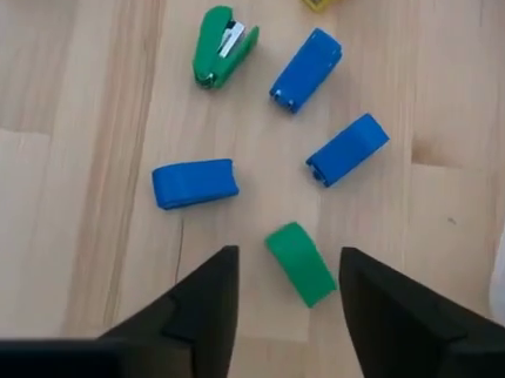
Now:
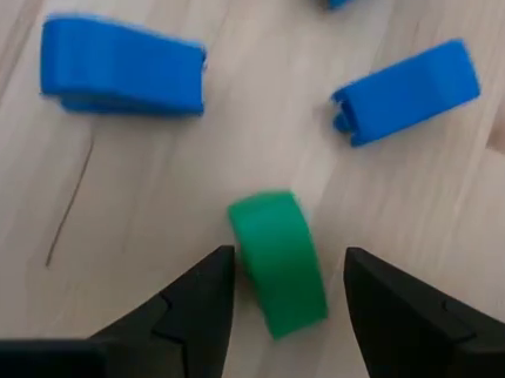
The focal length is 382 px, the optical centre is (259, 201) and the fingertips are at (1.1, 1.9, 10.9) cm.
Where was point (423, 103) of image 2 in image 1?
[356, 154]
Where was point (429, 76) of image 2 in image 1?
[356, 138]
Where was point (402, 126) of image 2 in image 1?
[347, 170]
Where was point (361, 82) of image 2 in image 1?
[319, 152]
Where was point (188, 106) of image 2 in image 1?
[230, 191]
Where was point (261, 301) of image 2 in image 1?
[295, 285]
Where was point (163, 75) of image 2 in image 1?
[214, 180]
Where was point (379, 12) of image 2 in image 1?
[323, 106]
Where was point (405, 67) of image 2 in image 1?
[342, 137]
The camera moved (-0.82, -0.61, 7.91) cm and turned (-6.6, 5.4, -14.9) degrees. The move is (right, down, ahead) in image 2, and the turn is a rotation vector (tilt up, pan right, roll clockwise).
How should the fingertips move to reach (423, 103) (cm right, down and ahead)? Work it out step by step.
Match in image 1: (356, 154)
Lens distortion: small
With the camera's turn undone = (356, 154) rotated by (6.6, -5.4, 14.9) degrees = (335, 132)
Parallax in x = 335 - 423 = -88 px
Pixels from centre = 335 - 259 = 76 px
Depth = (focal length · move right - pixels from centre · move ahead) / parallax = (382 · (-0.82) - 76 · 7.91) / (-88) = (-313.24 - 601.16) / (-88) = -914.4 / (-88) = 10.4 cm
Right of the camera = (x - centre x) · depth / focal length = (423 - 259) · 10.4 / 382 = 4.5 cm
Down from the camera = (y - centre y) · depth / focal length = (103 - 201) · 10.4 / 382 = -2.7 cm
Offset = (right, down, depth) - fingertips = (4.5, -2.7, 10.4) - (1.1, 1.9, 10.9) = (3.4, -4.6, -0.5) cm
Between the fingers? no
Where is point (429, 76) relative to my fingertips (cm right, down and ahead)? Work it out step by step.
Match in image 1: (356, 138)
Lens distortion: small
With the camera's turn undone = (356, 138) rotated by (6.6, -5.4, 14.9) degrees = (339, 117)
Parallax in x = 339 - 429 = -90 px
Pixels from centre = 339 - 259 = 80 px
Depth = (focal length · move right - pixels from centre · move ahead) / parallax = (382 · (-0.82) - 80 · 7.91) / (-90) = (-313.24 - 632.8) / (-90) = -946.04 / (-90) = 10.5 cm
Right of the camera = (x - centre x) · depth / focal length = (429 - 259) · 10.5 / 382 = 4.7 cm
Down from the camera = (y - centre y) · depth / focal length = (76 - 201) · 10.5 / 382 = -3.4 cm
Offset = (right, down, depth) - fingertips = (4.7, -3.4, 10.5) - (1.1, 1.9, 10.9) = (3.6, -5.3, -0.4) cm
Between the fingers? no
